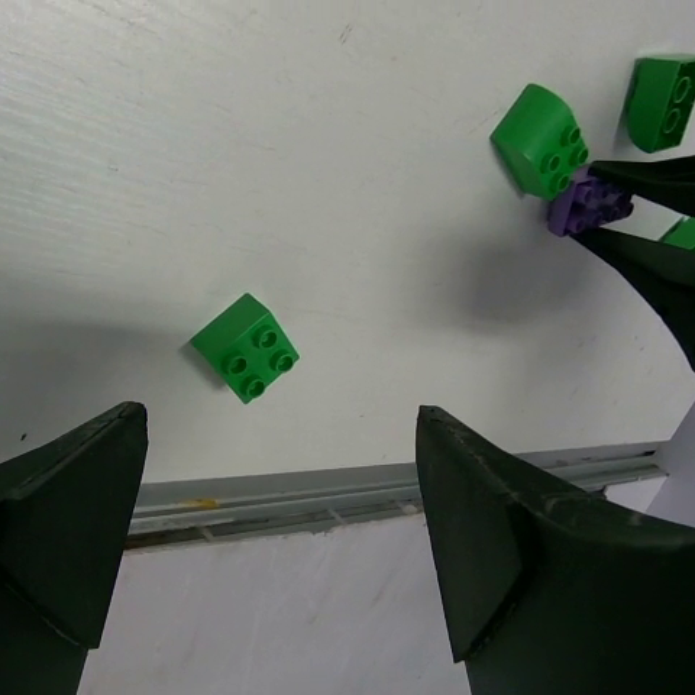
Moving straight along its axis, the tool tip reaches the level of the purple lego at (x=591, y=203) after 0.179 meters.
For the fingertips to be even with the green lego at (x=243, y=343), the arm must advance 0.066 meters.
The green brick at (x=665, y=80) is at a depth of 0.302 meters.
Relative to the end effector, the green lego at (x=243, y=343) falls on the left.
